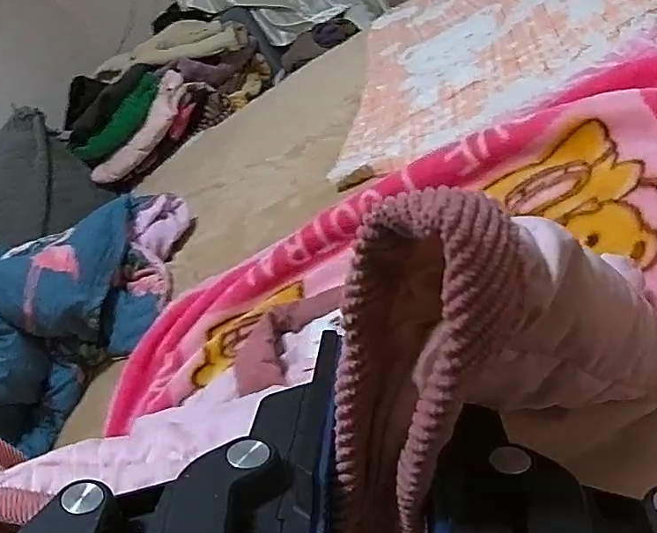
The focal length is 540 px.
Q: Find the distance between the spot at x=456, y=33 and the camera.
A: About 99.6 cm.
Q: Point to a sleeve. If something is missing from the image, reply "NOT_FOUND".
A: x=594, y=346
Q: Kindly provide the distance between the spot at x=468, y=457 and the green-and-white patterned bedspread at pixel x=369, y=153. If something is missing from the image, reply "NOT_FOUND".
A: NOT_FOUND
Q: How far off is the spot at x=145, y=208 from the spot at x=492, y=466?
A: About 118.0 cm.
